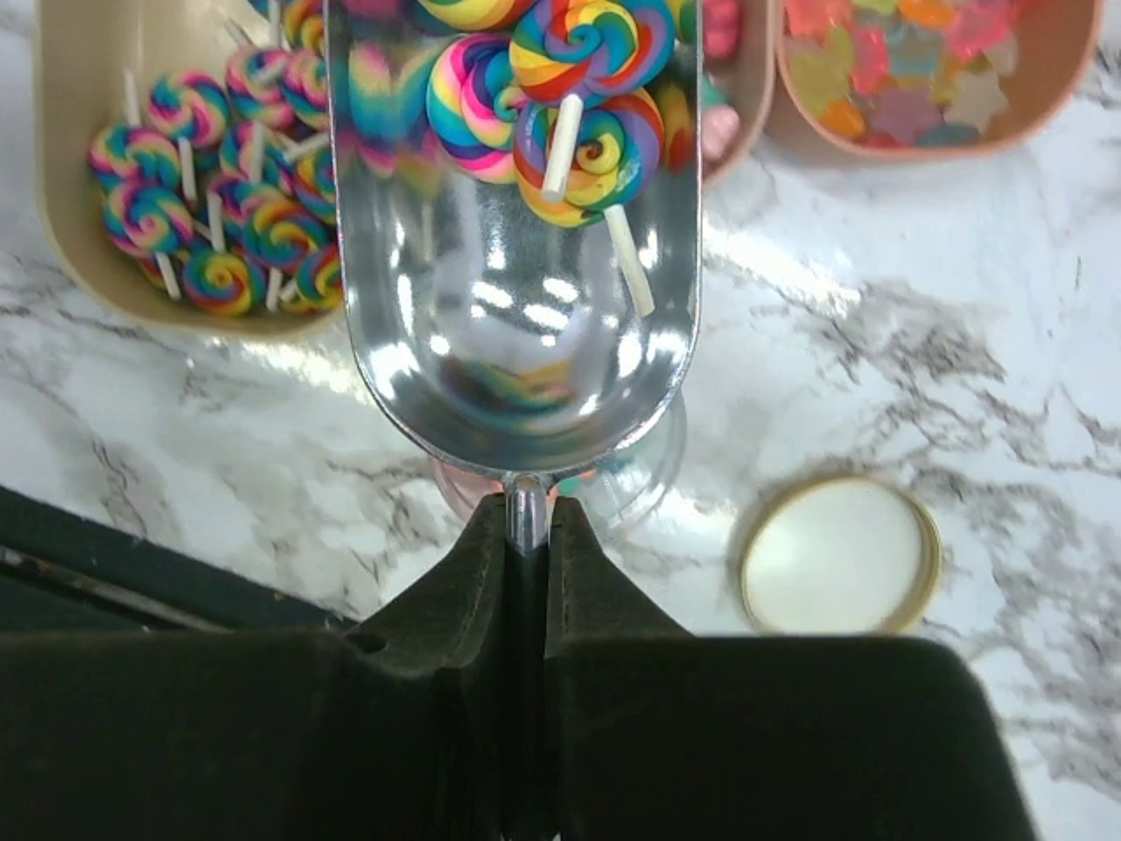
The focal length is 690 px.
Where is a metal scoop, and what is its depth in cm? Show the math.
Location: (503, 346)
Edge pixels: (345, 282), (697, 263)
Span in pixels = √((697 - 345)² + (282 - 263)²) = 353 px
Physical span ≈ 5.8 cm
Depth = focal length × physical span / span in pixels = 690 × 5.8 / 353 = 11.3 cm
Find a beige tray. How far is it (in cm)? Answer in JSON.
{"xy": [91, 39], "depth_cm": 21.2}
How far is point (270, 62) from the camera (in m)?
0.218
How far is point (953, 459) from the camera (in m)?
0.291
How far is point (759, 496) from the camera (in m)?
0.289
